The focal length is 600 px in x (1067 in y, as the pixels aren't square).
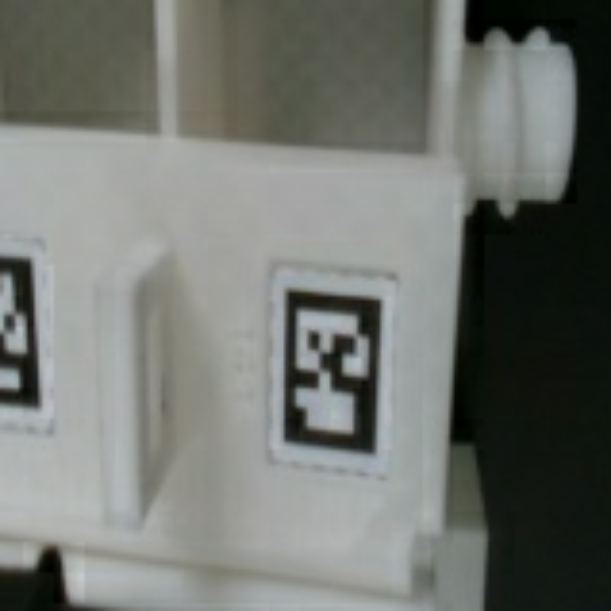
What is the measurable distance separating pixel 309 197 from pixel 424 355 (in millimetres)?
30

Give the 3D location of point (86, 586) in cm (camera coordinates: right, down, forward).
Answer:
(-5.2, 3.8, 15.0)

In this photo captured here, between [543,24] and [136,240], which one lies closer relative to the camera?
[136,240]

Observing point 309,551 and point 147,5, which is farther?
point 147,5

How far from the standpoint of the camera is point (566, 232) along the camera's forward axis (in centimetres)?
17.0

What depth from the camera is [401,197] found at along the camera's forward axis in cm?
12.0

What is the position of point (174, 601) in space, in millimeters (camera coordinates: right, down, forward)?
(-31, 40, 148)

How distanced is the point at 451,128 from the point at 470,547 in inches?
2.64

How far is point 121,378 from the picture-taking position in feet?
0.379

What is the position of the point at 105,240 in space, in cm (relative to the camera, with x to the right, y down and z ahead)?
(-4.3, -0.8, 13.2)

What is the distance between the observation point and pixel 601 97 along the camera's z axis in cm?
16.2

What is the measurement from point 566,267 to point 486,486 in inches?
1.78

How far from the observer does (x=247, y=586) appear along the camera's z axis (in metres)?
0.143

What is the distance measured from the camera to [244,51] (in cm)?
17.2

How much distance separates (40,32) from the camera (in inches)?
7.04

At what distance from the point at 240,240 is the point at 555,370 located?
0.103m

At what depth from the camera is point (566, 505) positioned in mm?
185

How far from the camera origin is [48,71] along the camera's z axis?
0.181 metres

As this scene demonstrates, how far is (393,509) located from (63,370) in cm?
7.6

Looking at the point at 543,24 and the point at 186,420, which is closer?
the point at 186,420

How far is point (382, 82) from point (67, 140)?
8.3 cm
